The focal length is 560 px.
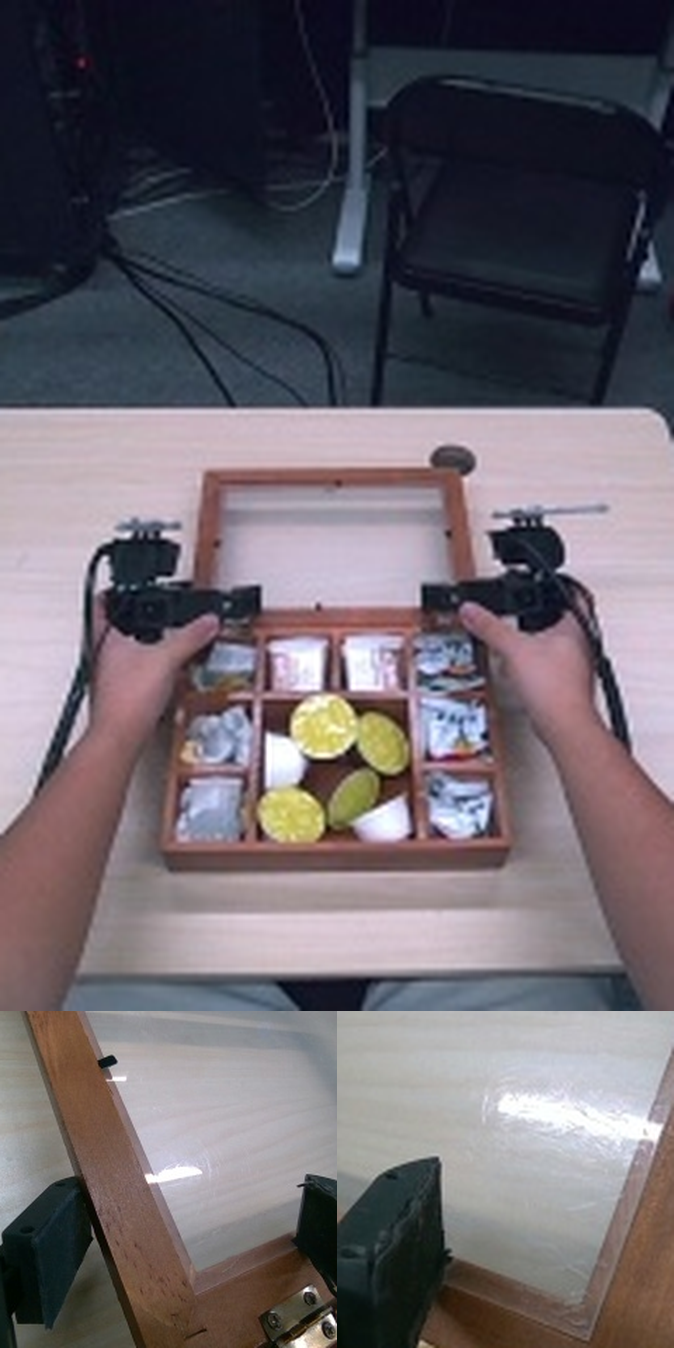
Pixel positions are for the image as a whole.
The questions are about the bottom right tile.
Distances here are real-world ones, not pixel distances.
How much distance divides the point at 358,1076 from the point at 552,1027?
78mm

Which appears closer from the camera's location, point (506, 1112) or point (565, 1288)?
point (565, 1288)

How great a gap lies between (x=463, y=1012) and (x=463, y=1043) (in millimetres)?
14

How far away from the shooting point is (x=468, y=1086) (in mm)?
186

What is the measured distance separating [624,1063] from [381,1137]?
87 millimetres

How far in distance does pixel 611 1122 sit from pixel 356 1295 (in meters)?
0.11

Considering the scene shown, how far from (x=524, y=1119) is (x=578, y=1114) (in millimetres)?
18

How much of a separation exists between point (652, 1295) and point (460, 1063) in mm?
131

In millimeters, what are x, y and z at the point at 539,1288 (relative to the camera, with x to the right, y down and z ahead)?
(9, 29, 148)

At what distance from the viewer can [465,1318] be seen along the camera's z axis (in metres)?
0.09

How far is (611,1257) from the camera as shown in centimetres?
12.8

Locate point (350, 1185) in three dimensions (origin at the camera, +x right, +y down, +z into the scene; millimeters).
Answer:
(-52, 2, 193)

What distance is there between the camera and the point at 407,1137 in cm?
19.0

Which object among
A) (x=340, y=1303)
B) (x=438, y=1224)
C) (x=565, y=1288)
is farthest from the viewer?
(x=565, y=1288)

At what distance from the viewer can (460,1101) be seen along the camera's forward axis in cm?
18.5

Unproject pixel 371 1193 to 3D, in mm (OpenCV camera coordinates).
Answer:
(-20, 2, 86)

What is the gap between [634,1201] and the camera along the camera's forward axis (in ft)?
0.46

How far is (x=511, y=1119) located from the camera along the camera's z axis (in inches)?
6.83

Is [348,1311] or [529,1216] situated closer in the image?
[348,1311]

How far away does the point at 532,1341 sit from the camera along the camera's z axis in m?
0.09

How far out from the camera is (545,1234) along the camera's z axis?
0.15m

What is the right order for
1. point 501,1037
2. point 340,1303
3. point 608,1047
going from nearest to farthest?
1. point 340,1303
2. point 608,1047
3. point 501,1037

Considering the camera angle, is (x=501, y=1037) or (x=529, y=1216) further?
(x=501, y=1037)
